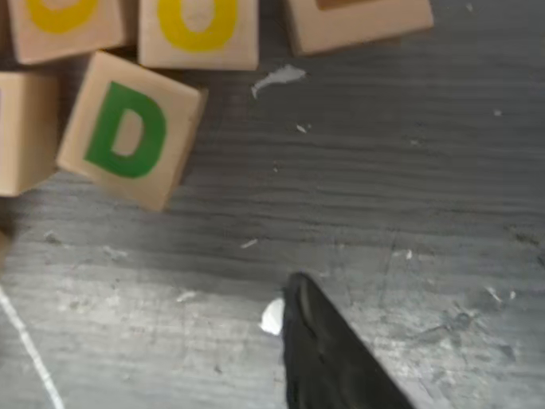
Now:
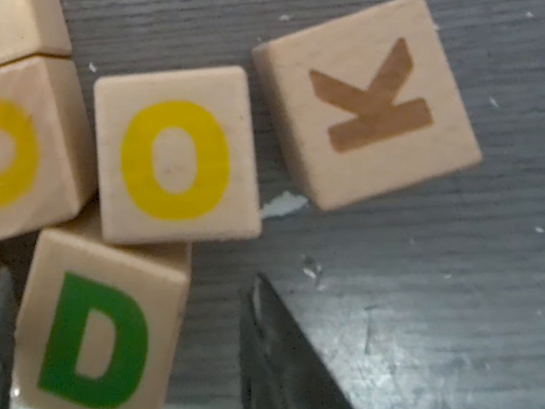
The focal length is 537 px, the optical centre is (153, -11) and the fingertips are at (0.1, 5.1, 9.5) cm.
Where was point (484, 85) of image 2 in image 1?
out of view
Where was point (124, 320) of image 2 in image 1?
[150, 118]
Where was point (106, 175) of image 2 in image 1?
[145, 16]
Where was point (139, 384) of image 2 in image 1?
[157, 164]
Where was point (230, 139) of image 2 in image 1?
out of view
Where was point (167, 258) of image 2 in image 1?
[186, 81]
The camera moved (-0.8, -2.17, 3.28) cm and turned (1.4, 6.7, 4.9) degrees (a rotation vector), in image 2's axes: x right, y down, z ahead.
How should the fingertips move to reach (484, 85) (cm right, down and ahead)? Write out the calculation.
Match in image 1: out of view, so can't triangulate
Depth ≈ 12.0 cm
Right of the camera = (x - centre x) × depth / focal length = (484 - 153) × 12.0 / 537 = 7.4 cm
Down from the camera = (y - centre y) × depth / focal length = (85 - (-11)) × 12.0 / 537 = 2.1 cm
Offset = (right, down, depth) - fingertips = (7.4, 2.1, 12.0) - (0.1, 5.1, 9.5) = (7.3, -3.0, 2.5) cm
Is that point where the fingertips would close? no
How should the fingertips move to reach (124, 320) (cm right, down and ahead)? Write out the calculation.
Match in image 1: (150, 118)
Lens distortion: small
Corrected for the turn = (150, 118) rotated by (-1.4, -6.7, -4.9) degrees = (99, 135)
Shift in y = 135 - 320 = -185 px
Pixels from centre = 135 - (-11) = 146 px
Depth = (focal length × move down - pixels from centre × move ahead) / shift = (537 × (-2.17) - 146 × 3.28) / (-185) = (-1165.29 - 478.88) / (-185) = -1644.17 / (-185) = 8.9 cm
Right of the camera ≈ -0.5 cm
Down from the camera ≈ 5.1 cm
Offset = (right, down, depth) - fingertips = (-0.5, 5.1, 8.9) - (0.1, 5.1, 9.5) = (-0.6, 0.0, -0.6) cm
Is that point where the fingertips would close? yes
